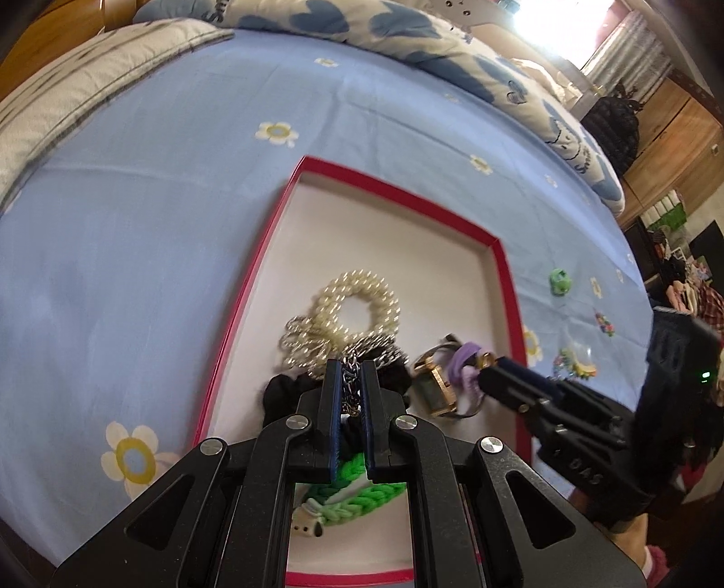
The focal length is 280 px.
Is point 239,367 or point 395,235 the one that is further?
point 395,235

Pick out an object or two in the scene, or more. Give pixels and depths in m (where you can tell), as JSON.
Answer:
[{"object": "silver chain", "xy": [347, 377]}, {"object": "red-rimmed tray", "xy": [275, 301], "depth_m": 0.172}, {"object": "green braided band", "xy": [365, 494]}, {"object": "watch", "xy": [436, 384], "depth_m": 0.160}, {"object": "black scrunchie", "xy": [283, 393], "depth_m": 0.133}, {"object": "pearl bracelet", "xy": [358, 298]}]

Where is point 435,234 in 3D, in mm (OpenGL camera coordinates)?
(82, 61, -257)

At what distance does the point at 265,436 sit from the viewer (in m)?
0.070

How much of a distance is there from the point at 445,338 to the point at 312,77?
42.9cm

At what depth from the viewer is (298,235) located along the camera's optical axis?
202mm

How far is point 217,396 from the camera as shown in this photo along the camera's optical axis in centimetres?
13.2

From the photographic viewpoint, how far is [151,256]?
15.3 centimetres

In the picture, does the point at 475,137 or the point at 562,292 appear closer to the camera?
the point at 562,292

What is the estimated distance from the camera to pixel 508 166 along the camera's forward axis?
16.89 inches

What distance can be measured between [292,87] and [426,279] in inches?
12.91

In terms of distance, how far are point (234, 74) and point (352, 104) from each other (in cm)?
19.0

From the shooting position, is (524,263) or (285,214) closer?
(285,214)

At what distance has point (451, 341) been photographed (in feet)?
0.644

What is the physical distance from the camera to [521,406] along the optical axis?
13.2 cm

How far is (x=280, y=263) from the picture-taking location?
0.186 metres

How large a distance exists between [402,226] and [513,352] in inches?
5.83

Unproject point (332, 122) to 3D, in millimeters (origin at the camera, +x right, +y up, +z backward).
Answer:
(-20, 212, -292)
